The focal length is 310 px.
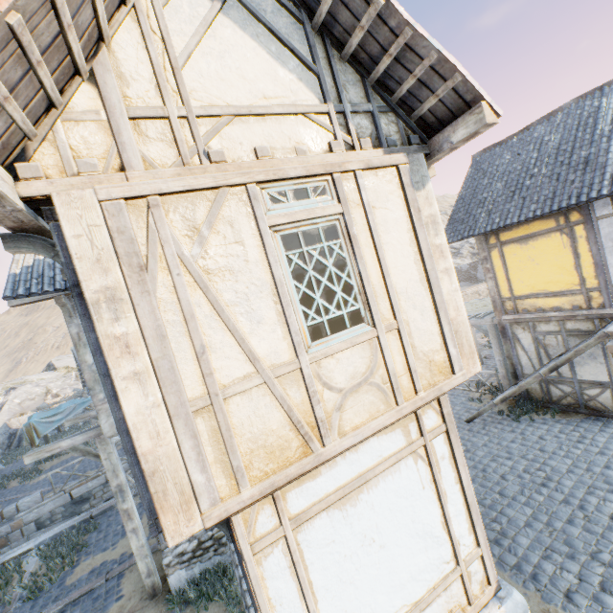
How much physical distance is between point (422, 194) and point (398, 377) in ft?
7.71

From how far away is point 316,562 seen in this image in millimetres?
3244

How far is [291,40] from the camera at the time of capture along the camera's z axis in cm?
346

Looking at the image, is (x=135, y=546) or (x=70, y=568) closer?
(x=135, y=546)

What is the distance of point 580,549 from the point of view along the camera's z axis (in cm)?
538

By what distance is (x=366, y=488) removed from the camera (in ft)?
11.6

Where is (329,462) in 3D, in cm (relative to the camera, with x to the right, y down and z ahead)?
(25, 172, 338)

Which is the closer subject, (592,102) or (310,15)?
(310,15)

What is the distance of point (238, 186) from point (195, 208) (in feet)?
1.58

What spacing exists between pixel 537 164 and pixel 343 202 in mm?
9101

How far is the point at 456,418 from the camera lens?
10.6 m

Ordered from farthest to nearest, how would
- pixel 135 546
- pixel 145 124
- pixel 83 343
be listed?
pixel 135 546 > pixel 83 343 > pixel 145 124

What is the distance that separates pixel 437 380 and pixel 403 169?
8.78 feet

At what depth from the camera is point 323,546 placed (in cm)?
329

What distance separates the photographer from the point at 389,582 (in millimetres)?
3586

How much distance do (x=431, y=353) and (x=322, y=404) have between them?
160cm

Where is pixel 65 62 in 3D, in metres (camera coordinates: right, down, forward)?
(-1.86, -1.88, 2.37)

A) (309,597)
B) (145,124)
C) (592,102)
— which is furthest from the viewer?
(592,102)

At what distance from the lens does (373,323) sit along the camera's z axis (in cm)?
351

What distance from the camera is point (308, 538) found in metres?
3.23

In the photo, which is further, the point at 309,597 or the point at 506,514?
the point at 506,514

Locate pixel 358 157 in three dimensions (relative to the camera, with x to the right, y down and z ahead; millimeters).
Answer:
(623, -1778, 3658)

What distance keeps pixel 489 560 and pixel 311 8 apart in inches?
288
